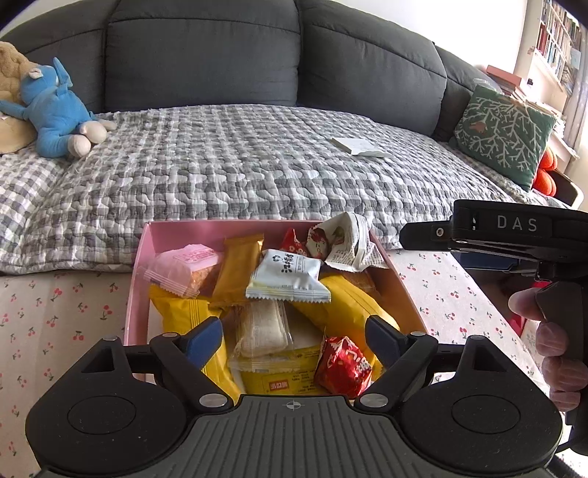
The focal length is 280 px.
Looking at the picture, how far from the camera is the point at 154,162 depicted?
335mm

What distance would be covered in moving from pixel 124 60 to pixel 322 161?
599 millimetres

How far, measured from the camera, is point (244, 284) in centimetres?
21.3

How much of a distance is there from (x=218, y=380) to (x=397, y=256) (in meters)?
0.297

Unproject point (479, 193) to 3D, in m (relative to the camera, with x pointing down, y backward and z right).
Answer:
(-0.136, -0.501, 0.411)

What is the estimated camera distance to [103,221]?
10.13 inches

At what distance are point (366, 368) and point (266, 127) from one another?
475 mm

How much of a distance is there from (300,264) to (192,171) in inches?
7.94

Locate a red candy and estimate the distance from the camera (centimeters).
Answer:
(344, 366), 18.0 centimeters

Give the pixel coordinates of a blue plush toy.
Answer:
(55,114)

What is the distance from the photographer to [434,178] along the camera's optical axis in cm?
45.1

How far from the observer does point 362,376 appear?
0.587 feet

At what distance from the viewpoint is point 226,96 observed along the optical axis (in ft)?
2.005

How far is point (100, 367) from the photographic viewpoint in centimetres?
7.3

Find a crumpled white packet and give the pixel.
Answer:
[349, 241]

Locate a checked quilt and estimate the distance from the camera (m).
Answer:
(257,166), 0.354 m

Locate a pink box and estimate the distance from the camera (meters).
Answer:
(138,294), 0.202 meters

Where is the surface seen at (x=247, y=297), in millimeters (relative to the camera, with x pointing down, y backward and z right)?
(32, -201, -35)

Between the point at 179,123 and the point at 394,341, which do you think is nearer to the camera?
the point at 394,341

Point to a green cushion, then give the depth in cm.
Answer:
(504, 134), 70.9 cm

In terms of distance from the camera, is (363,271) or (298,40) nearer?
(363,271)

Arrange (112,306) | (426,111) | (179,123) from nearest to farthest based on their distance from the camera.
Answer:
(112,306) → (179,123) → (426,111)

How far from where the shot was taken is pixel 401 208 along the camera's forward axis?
377mm
